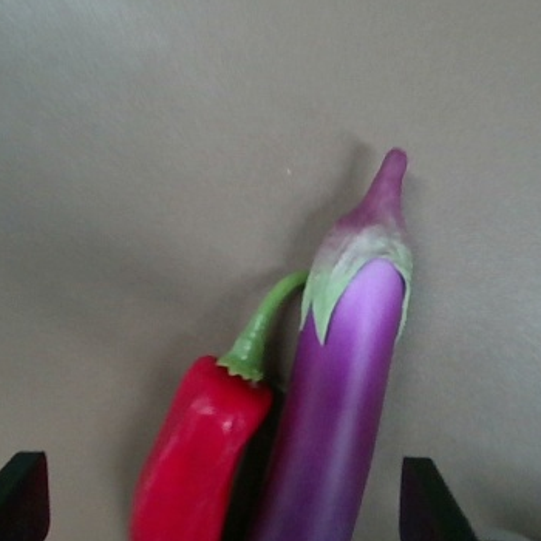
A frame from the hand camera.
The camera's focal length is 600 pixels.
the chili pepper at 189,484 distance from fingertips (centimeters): 5
